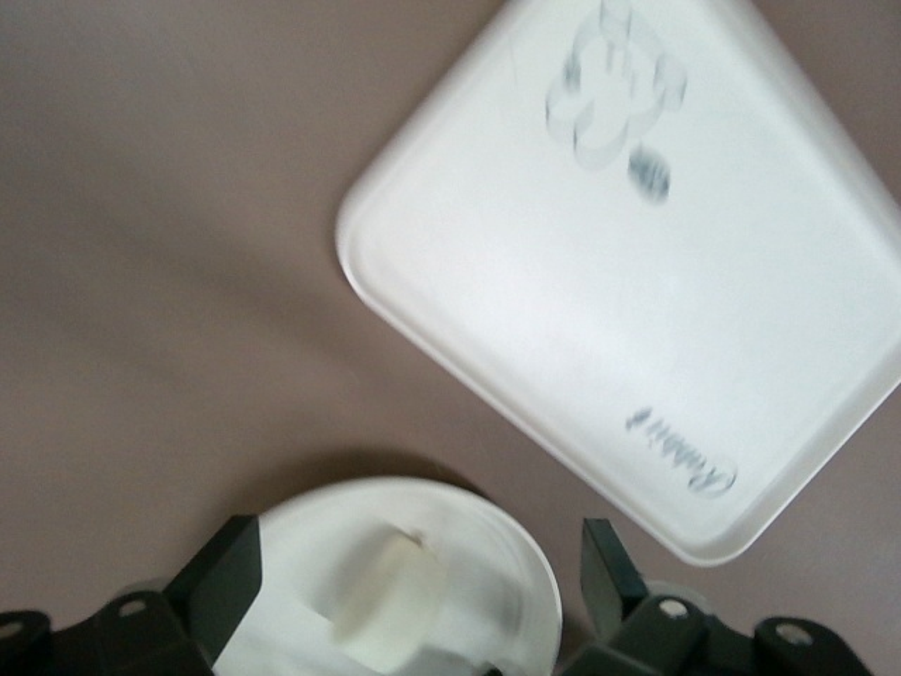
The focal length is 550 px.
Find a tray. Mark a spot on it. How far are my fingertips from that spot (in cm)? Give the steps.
Where the fingertips would meet: at (420, 550), depth: about 16.4 cm
Tray: at (632, 282), depth: about 27.5 cm
Forward = object depth - fingertip depth = 27.5 - 16.4 = 11.1 cm
Right of the fingertips: about 10.0 cm
Down from the fingertips: about -9.3 cm
Straight-line distance = sqrt(forward^2 + right^2 + down^2) = sqrt(11.1^2 + 10.0^2 + (-9.3)^2) = 17.6 cm
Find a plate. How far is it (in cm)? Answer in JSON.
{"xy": [493, 549], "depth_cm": 29.6}
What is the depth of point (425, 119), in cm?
24.0
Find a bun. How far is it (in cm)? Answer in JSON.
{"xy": [386, 606], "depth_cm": 28.6}
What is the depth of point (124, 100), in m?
0.217
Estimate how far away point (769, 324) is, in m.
0.300
